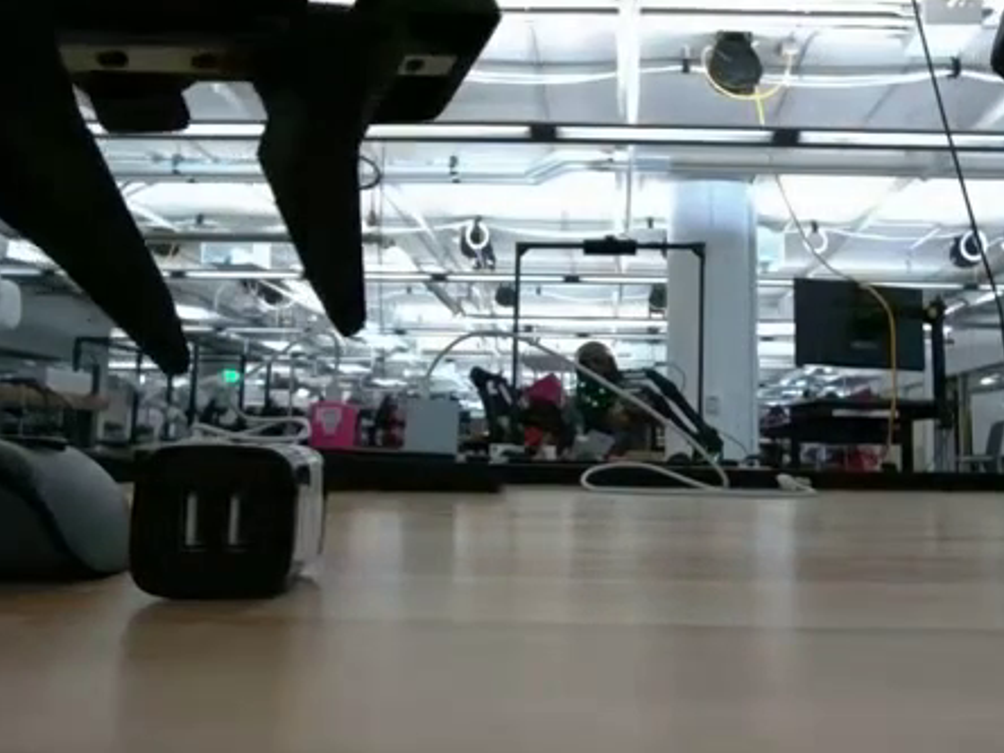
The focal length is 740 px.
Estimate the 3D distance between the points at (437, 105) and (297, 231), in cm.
7.6
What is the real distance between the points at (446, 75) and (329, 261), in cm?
8.8
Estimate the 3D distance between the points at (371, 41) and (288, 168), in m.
0.042
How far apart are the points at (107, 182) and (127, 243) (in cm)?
1.3
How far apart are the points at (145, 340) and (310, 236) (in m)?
0.051
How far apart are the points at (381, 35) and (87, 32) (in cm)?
6.7
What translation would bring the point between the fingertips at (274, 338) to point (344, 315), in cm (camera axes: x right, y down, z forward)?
1.2, -0.7, 1.4
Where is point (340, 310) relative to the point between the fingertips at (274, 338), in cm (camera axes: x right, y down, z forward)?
1.1, -0.8, 1.5
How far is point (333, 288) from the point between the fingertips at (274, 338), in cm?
2.2
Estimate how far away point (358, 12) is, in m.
0.217
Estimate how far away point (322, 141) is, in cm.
18.9
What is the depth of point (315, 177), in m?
0.190
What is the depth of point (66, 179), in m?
0.153
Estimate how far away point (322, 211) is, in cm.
19.0
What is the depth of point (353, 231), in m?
0.190
